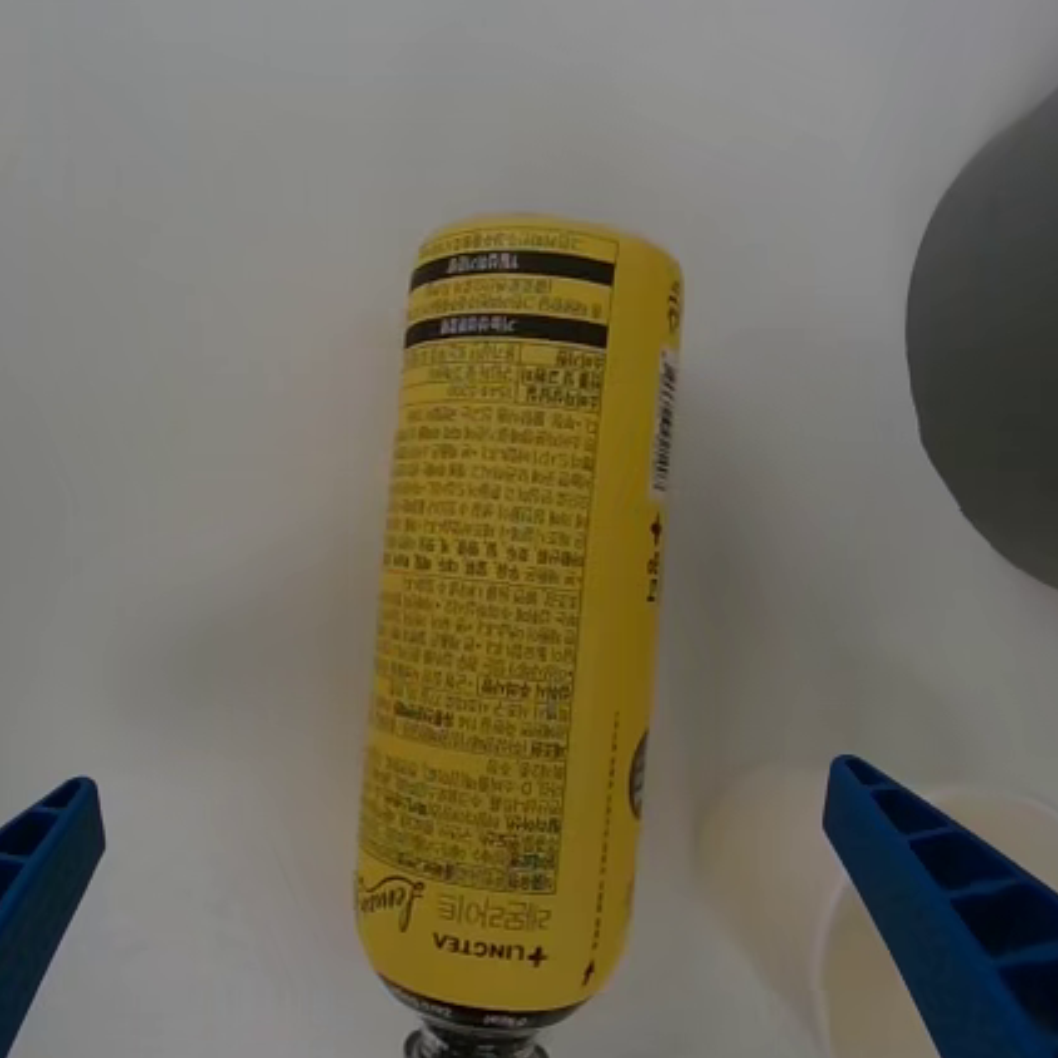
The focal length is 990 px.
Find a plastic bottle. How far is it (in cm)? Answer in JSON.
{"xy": [527, 710], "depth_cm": 19.5}
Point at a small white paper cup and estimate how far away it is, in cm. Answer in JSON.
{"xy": [876, 1024], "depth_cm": 19.0}
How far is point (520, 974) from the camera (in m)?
0.19
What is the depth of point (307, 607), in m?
0.25
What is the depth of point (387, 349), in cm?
25.9
